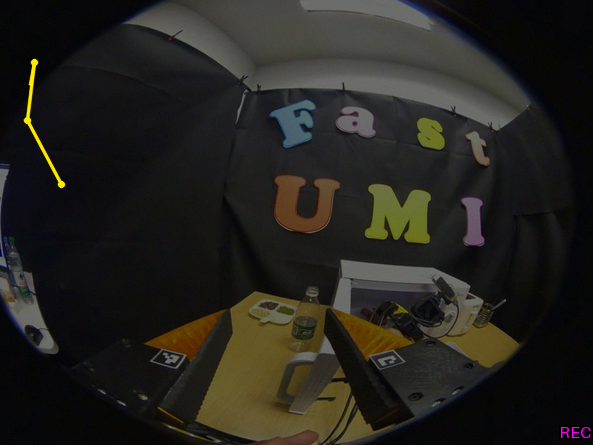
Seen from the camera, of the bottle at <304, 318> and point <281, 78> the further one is point <281, 78>.
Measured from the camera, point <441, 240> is 77.3 cm away.
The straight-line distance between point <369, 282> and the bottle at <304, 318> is 19.0 cm.
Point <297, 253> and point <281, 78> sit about 131.1 cm from each other.
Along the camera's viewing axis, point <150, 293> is 58.6 cm out.
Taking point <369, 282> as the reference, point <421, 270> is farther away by 13.5 cm.
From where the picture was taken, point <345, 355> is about 8.8 cm away.
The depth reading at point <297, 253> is 88.1 cm.
